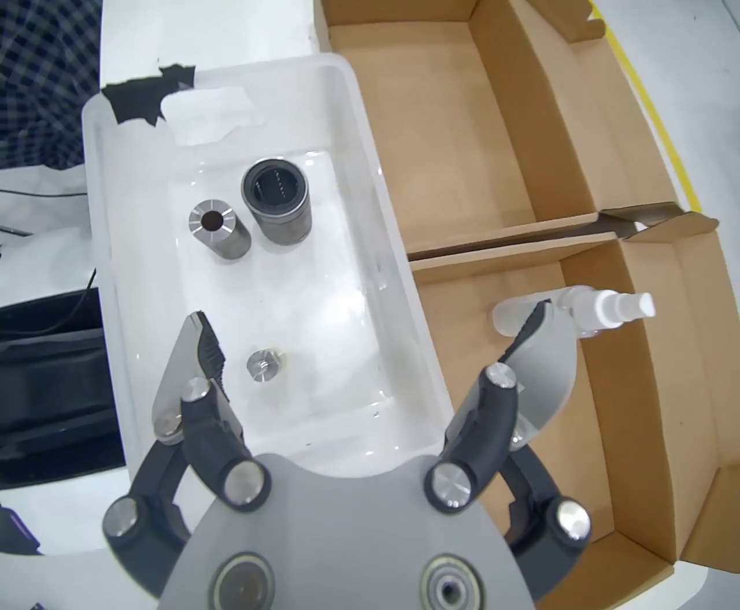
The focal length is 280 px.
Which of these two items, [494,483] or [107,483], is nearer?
[494,483]

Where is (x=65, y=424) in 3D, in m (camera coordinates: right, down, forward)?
(-0.549, 0.243, 0.484)

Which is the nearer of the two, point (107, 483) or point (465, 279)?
point (465, 279)

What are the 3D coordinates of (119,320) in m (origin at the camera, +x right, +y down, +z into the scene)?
(-0.144, 0.015, 0.164)

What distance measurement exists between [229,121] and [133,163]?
0.310 feet

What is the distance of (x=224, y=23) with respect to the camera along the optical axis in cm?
31.0

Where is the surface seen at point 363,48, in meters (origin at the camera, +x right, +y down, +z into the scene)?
(0.007, -0.297, 0.317)

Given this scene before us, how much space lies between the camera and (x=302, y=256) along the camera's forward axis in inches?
11.02

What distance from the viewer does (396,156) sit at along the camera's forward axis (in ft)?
0.989

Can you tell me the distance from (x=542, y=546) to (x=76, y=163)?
727 millimetres

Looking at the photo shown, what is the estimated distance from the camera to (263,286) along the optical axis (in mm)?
272

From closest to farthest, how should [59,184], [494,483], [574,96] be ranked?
[494,483] < [574,96] < [59,184]

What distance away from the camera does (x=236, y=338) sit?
263mm

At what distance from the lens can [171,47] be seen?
0.300m

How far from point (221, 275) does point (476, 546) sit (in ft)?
0.913

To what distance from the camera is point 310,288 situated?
10.87 inches

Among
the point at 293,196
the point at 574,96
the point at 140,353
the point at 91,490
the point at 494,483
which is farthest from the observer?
the point at 91,490

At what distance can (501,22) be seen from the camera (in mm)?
291

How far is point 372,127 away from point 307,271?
18.0 cm

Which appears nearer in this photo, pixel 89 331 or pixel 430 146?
pixel 430 146

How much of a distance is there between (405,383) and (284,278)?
5.97 inches

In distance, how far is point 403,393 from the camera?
0.816ft

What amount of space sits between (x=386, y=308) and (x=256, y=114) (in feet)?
0.662
